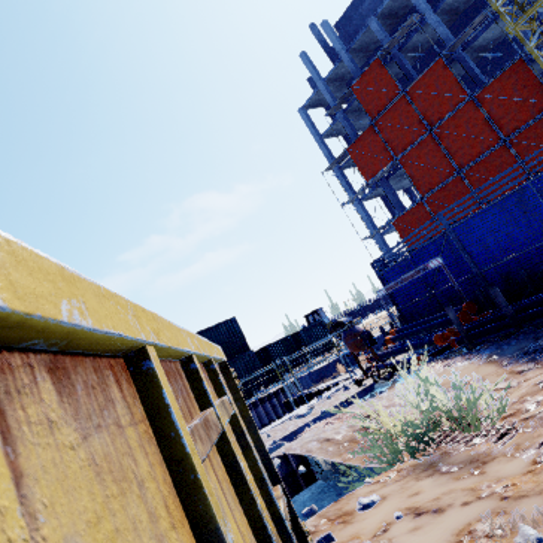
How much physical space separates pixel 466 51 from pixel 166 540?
43039 mm

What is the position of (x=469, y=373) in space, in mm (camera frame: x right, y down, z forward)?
(3070, 1565, 8250)

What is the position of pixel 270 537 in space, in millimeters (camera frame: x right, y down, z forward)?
(-17, 920, 1775)

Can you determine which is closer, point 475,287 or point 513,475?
point 513,475

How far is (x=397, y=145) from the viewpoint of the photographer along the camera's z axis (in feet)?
136

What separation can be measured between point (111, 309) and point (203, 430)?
2.22 feet

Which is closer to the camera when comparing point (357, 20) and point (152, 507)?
point (152, 507)

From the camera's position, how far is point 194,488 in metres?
1.05

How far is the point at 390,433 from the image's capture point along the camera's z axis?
6356 millimetres

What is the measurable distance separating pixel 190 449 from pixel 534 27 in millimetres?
28140

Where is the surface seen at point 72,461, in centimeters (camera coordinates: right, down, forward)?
(-27, 25, 63)

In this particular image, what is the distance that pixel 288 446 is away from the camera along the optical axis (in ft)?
26.8

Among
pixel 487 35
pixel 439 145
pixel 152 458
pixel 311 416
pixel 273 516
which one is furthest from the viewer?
pixel 439 145

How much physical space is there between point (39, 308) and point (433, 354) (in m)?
11.2

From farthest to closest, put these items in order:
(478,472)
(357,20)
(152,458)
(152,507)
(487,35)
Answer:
(357,20) → (487,35) → (478,472) → (152,458) → (152,507)

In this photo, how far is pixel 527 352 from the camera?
311 inches

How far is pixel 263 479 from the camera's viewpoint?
2.56 m

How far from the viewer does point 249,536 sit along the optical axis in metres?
1.71

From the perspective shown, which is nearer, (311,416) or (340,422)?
(340,422)

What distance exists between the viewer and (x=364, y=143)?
144ft

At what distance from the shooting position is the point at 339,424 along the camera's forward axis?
829 centimetres

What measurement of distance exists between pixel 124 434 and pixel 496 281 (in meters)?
11.3

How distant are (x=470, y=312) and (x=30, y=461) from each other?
1163cm
